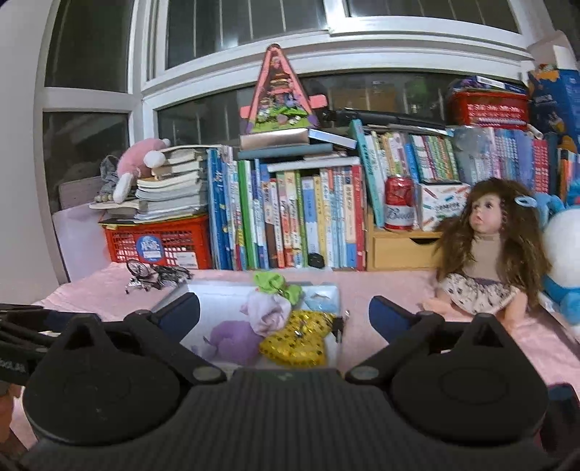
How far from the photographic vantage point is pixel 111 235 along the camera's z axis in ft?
2.300

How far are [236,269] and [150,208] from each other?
0.272 metres

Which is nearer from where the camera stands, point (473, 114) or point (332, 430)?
point (332, 430)

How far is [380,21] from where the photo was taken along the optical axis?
540 millimetres

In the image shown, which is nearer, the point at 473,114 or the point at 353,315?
the point at 353,315

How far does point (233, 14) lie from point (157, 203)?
2.475 ft

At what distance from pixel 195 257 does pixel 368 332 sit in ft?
1.473

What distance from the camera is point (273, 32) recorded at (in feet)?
2.432

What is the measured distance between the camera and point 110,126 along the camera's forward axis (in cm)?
73.3

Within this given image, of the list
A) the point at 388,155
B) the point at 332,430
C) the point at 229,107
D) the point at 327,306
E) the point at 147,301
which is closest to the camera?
the point at 332,430

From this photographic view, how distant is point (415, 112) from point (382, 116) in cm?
26.1

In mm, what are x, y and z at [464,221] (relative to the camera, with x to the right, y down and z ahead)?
(319, -16, 408)

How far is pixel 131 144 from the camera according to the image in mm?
826

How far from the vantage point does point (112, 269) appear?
675 millimetres

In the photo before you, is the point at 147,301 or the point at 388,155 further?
the point at 388,155

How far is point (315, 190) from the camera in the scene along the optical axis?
0.604 metres

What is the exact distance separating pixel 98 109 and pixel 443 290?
1030 mm

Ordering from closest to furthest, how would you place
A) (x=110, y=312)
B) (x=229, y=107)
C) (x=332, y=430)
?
(x=332, y=430)
(x=110, y=312)
(x=229, y=107)

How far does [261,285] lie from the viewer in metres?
0.405

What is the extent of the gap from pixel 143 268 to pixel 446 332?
0.689 m

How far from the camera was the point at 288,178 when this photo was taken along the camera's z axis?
598 millimetres

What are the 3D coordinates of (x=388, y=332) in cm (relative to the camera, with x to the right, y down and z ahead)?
(4.5, 4.5, 10.7)

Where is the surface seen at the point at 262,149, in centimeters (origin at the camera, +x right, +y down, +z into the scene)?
(-5.5, -18.3, 59.1)
